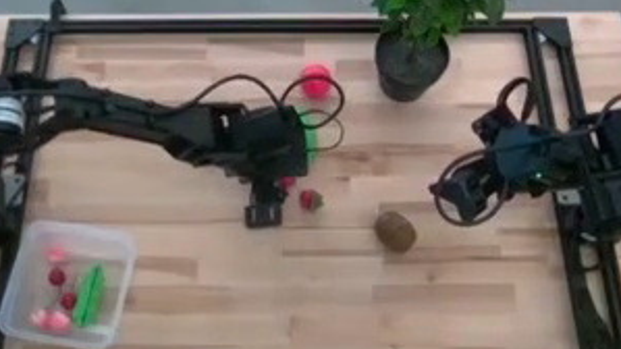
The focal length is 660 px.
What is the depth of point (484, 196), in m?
0.799
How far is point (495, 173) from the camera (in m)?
0.818
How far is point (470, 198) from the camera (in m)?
0.781
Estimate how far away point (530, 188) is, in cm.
79.1
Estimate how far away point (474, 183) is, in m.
0.790
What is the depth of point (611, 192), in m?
0.893
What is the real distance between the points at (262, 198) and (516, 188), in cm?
35.5
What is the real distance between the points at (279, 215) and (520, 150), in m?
0.368
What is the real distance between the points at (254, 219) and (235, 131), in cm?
16.2
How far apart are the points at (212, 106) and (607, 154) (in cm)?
46.3
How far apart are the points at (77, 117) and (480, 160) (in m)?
0.533
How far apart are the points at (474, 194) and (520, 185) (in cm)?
6.0
